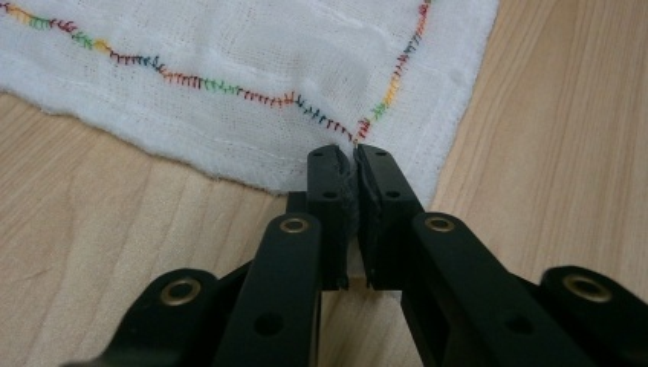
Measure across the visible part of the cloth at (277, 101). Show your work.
Actual span ≈ 15.8 cm
Endpoints: (32, 101), (466, 101)
Span in pixels = 466 − 32 = 434 px
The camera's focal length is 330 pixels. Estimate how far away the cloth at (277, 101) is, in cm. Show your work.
Depth = focal length × actual span / span in pixels = 330 × 15.8 / 434 = 12.0 cm
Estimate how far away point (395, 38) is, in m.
0.14
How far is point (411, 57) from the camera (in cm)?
13.4
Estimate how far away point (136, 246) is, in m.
0.10
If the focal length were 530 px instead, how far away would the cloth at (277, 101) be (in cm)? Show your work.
Depth = focal length × actual span / span in pixels = 530 × 15.8 / 434 = 19.3 cm
